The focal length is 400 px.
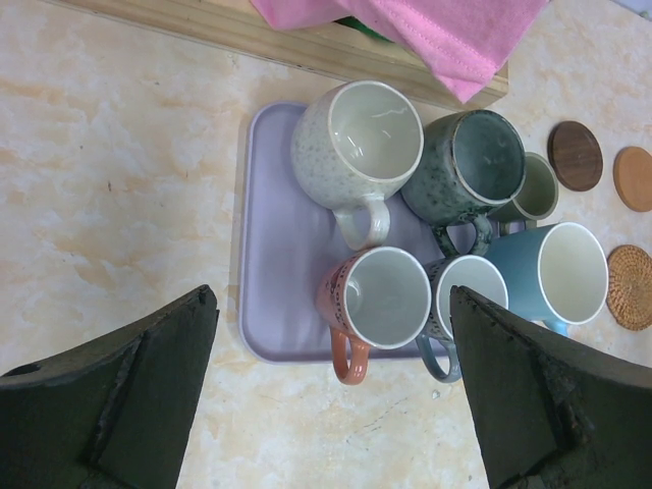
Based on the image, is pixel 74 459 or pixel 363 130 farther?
pixel 363 130

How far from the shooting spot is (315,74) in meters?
0.37

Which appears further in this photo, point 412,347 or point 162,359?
point 412,347

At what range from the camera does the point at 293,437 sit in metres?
0.33

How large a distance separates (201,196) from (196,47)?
5.01 inches

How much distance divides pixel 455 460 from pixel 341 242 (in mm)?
238

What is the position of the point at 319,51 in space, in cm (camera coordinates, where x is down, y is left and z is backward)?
(-16.6, 1.0, -33.9)

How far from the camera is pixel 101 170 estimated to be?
0.29 meters

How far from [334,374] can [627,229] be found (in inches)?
17.35

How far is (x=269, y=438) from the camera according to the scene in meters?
0.32

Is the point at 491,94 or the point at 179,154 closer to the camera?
the point at 179,154

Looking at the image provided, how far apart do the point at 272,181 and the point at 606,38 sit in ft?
1.76

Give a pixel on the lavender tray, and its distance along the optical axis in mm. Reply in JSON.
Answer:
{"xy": [270, 255], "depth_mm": 332}

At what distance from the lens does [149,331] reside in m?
0.10

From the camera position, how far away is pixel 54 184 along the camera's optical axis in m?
0.28

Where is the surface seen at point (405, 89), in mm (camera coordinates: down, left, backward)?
(-154, -74, -391)

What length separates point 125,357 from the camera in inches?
3.37

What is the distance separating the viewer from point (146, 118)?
310 millimetres
